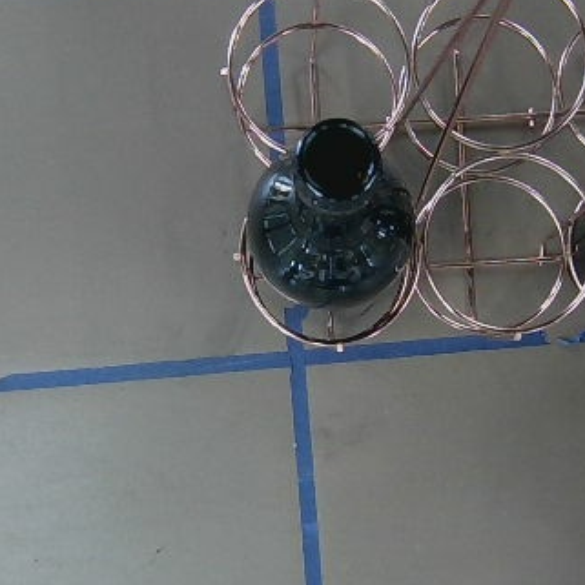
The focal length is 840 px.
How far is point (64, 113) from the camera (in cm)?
50.4
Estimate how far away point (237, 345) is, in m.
0.510
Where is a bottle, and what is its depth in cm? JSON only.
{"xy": [343, 259], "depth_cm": 33.2}
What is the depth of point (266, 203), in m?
0.341
